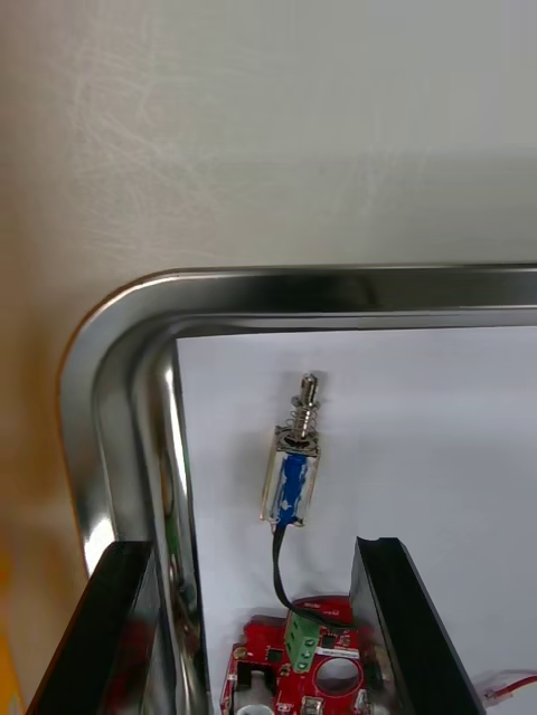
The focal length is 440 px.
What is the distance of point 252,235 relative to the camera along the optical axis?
0.13 metres

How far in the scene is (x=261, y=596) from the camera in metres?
0.17

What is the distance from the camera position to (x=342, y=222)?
13.3 centimetres

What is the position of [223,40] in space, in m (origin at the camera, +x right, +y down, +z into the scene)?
(-0.009, -0.084, 0.119)

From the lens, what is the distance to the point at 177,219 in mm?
133

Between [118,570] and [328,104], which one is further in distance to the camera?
[328,104]

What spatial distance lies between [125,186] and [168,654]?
17.6 cm

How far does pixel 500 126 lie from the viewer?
0.411ft

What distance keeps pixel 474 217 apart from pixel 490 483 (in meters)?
0.10

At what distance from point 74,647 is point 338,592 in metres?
0.13

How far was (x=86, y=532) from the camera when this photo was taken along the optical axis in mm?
131

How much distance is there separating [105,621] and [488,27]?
169 mm

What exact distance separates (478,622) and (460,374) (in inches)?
4.46

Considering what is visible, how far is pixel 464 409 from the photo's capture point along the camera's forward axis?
0.496ft

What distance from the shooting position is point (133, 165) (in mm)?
128

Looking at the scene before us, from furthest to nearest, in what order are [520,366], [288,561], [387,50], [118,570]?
[288,561] → [520,366] → [387,50] → [118,570]

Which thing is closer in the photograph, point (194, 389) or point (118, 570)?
point (118, 570)

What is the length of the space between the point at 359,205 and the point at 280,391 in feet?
0.21

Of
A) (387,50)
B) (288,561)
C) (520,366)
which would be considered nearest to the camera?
(387,50)

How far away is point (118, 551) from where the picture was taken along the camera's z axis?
0.321 feet

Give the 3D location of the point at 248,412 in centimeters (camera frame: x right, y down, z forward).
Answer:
(-0.3, 2.3, 15.0)

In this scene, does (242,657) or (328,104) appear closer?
(328,104)

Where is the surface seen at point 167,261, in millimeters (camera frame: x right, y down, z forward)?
(-28, -26, 137)
